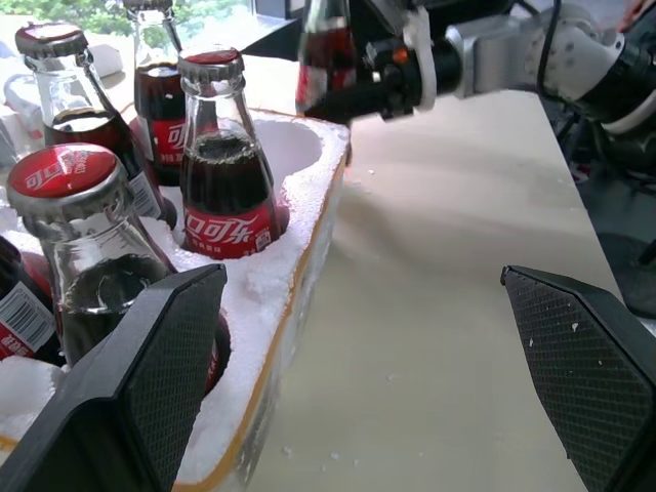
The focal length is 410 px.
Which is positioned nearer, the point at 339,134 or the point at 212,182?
the point at 212,182

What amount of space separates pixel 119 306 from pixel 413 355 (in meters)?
0.184

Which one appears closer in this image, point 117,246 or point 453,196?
point 117,246

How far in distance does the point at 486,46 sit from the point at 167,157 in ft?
0.819

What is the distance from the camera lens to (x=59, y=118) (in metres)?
0.196

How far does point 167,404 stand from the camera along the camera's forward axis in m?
0.069

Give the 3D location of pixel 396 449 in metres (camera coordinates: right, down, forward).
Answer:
(0.037, 0.110, 0.218)

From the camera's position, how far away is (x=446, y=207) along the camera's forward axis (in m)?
0.371

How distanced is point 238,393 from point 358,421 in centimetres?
10.9

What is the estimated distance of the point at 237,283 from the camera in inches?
6.92

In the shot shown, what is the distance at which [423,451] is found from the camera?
21.8 cm

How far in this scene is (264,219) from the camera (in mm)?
211

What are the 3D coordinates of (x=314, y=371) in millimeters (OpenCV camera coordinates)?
(-9, 76, 246)

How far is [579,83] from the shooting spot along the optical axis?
31.9 centimetres

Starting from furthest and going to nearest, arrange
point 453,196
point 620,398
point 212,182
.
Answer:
point 453,196 > point 212,182 > point 620,398

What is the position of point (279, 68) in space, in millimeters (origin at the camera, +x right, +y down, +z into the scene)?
(-66, -244, 548)

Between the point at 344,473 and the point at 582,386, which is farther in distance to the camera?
the point at 344,473

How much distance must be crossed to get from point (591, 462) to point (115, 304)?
133 millimetres

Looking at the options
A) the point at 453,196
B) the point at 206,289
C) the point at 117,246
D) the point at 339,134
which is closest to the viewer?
the point at 206,289

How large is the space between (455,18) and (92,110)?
0.933ft

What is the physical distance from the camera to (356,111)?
32.5 cm

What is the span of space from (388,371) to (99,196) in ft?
0.631

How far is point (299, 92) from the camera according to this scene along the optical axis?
1.116ft
